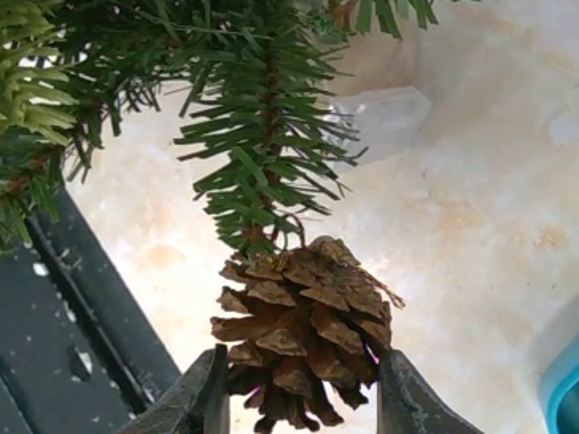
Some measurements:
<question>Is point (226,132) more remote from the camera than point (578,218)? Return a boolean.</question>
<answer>False</answer>
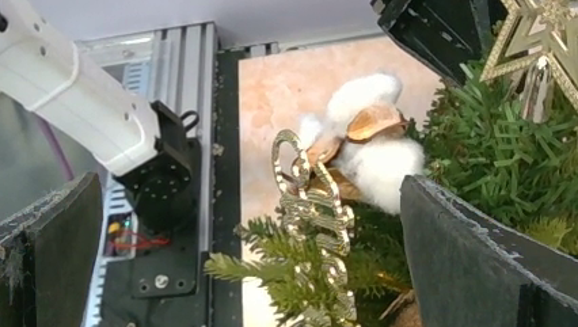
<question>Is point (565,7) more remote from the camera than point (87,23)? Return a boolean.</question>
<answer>False</answer>
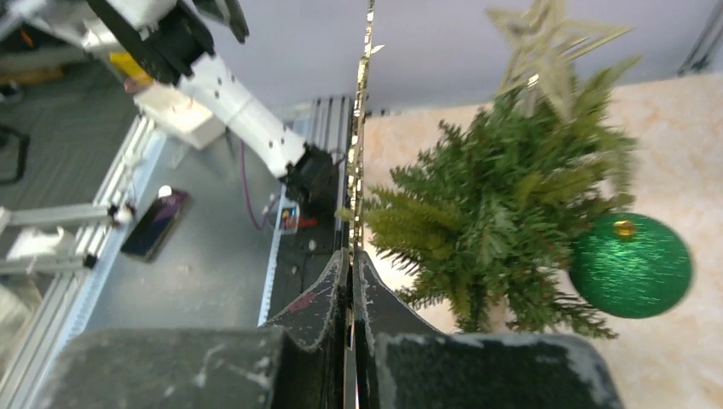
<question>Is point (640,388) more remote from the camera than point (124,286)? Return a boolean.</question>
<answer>False</answer>
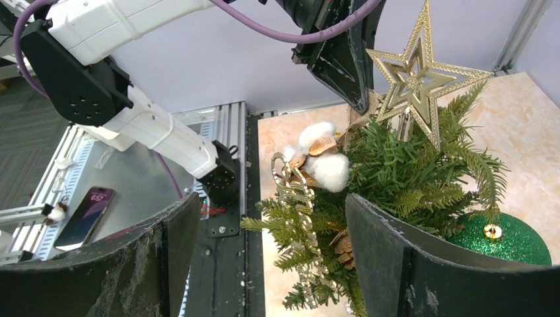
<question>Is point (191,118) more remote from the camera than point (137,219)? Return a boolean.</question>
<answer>True</answer>
